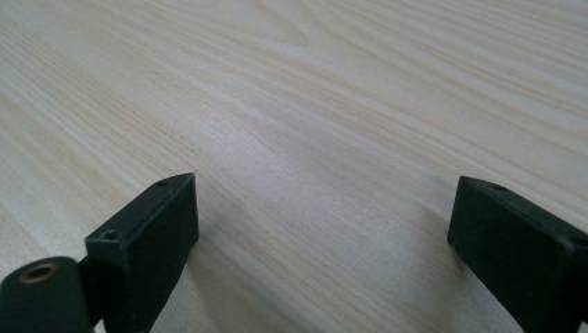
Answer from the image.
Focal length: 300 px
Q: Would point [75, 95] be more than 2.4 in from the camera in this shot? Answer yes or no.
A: yes
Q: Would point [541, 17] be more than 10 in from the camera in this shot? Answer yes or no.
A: no
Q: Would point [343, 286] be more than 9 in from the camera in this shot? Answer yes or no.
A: no
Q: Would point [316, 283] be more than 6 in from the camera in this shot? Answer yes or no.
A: no
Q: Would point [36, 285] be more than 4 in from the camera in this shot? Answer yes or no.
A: no
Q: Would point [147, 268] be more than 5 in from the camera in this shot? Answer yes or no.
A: no
